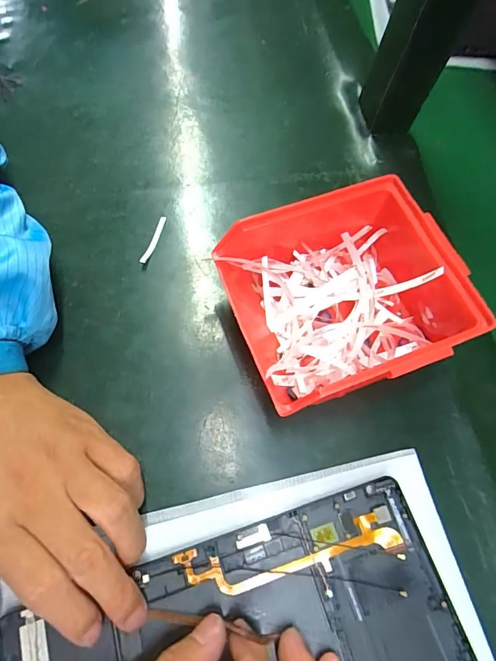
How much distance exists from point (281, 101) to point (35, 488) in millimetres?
381

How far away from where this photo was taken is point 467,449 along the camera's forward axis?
10.89 inches

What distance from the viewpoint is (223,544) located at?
0.242 meters

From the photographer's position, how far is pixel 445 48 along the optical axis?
0.322m

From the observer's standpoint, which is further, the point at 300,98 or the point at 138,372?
the point at 300,98

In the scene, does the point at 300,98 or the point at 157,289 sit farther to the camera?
the point at 300,98

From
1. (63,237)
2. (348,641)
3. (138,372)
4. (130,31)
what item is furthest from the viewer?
(130,31)

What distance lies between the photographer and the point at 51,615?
0.628ft

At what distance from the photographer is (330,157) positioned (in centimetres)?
36.7

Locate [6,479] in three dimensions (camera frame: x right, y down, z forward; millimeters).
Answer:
(-117, 72, 199)

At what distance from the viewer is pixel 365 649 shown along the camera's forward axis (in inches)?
8.95

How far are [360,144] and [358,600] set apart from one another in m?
0.351

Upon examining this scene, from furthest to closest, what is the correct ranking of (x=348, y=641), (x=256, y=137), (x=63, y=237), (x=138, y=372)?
1. (x=256, y=137)
2. (x=63, y=237)
3. (x=138, y=372)
4. (x=348, y=641)

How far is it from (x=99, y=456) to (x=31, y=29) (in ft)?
1.481

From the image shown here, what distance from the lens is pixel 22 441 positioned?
0.210m

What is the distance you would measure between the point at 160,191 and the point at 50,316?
0.486 ft

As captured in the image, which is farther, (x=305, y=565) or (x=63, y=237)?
(x=63, y=237)

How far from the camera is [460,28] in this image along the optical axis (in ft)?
1.018

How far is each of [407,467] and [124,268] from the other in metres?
0.240

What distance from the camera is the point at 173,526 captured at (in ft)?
0.799

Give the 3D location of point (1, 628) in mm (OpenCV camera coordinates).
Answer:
(-130, 157, 217)

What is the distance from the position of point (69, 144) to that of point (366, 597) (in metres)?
0.403

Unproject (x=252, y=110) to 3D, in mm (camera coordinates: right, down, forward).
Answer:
(3, -209, 387)
